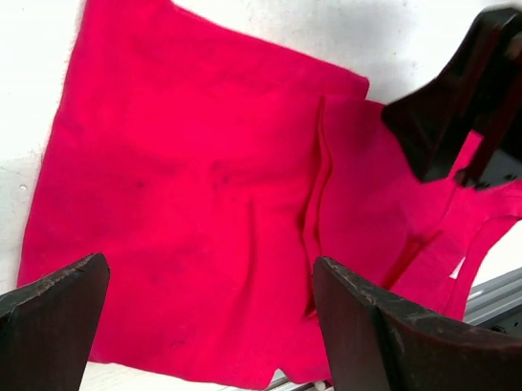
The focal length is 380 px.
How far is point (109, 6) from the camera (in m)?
0.21
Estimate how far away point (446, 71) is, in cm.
20.4
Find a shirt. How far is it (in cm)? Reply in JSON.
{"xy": [199, 189], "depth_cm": 25.2}
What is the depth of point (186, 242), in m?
0.26
